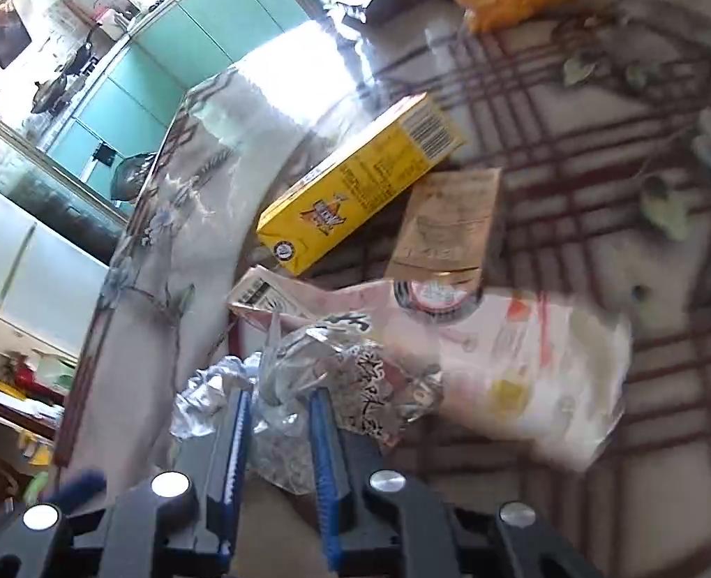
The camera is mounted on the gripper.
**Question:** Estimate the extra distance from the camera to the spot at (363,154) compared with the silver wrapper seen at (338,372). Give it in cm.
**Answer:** About 11.2 cm

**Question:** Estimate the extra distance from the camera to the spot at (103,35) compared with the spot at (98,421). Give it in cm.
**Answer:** About 200.2 cm

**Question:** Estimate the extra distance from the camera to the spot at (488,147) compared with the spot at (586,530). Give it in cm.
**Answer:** About 12.6 cm

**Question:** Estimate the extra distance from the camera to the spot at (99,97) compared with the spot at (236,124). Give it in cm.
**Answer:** About 143.1 cm

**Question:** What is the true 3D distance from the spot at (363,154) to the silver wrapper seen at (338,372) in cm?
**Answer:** About 15.1 cm

